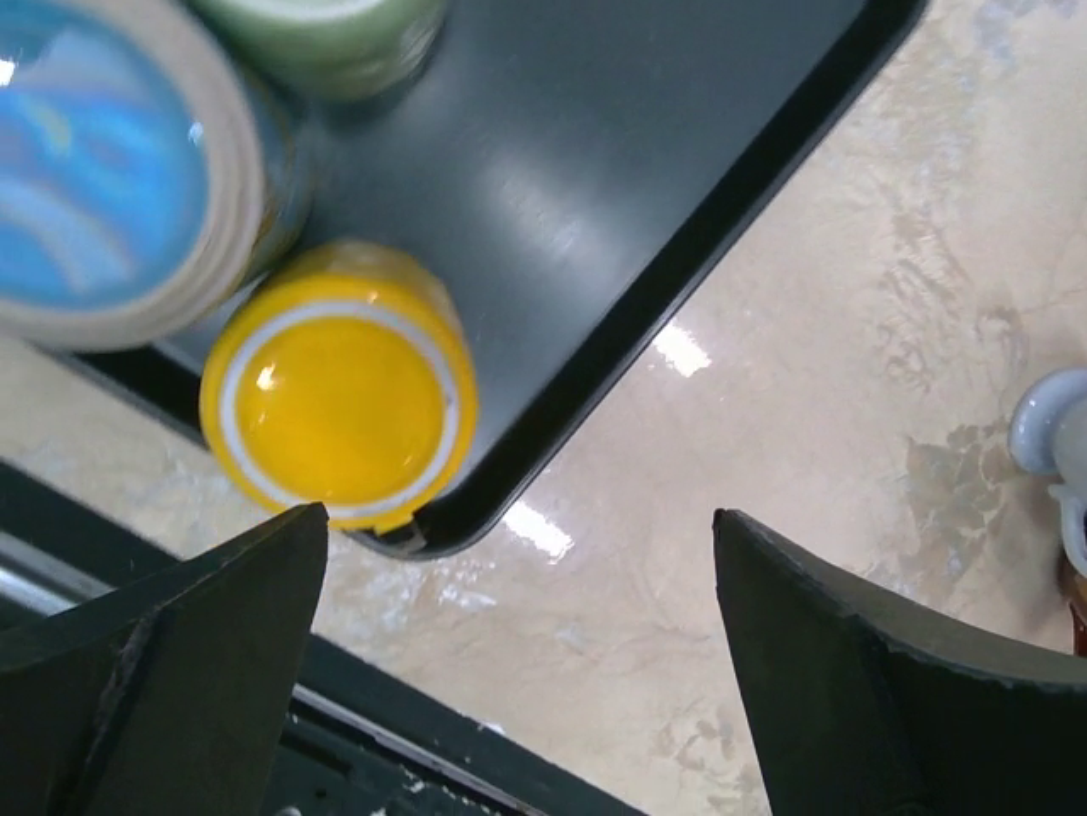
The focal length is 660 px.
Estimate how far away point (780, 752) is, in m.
0.106
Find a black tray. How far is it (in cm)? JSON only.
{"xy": [580, 153], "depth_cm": 27.2}
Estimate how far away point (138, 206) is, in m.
0.143
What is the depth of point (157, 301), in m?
0.153
